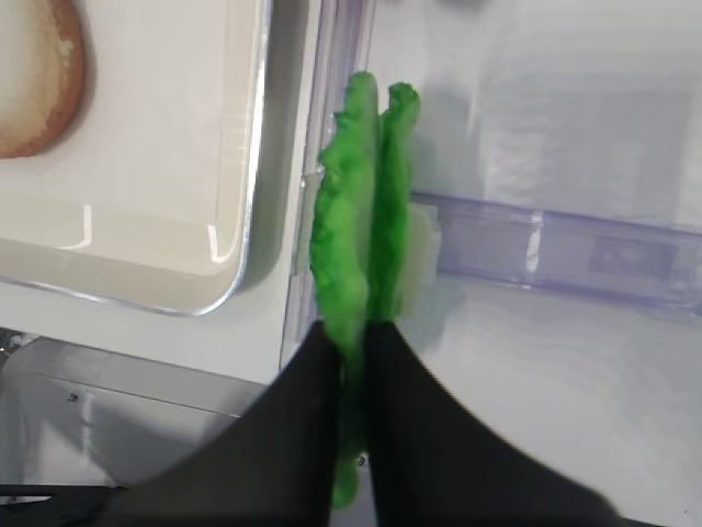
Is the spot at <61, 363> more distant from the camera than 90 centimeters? nope
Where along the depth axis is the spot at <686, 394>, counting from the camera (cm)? about 22.8 centimeters
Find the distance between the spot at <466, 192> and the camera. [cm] about 22.2 centimeters
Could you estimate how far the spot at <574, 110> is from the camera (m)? about 0.209 meters
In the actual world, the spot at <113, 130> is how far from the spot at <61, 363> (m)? about 0.399 meters
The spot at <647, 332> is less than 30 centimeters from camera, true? yep
